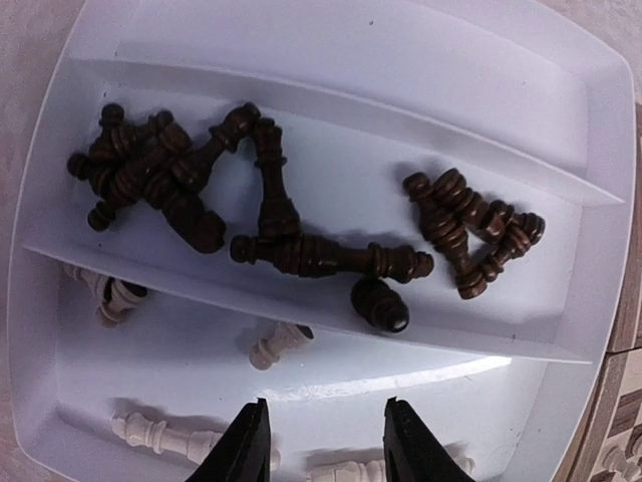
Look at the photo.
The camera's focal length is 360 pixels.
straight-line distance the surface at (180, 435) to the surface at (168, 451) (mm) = 20
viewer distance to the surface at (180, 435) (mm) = 139
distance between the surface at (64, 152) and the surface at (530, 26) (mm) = 233
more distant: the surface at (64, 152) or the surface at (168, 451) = surface at (168, 451)
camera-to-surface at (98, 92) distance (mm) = 136
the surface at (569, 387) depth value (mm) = 139
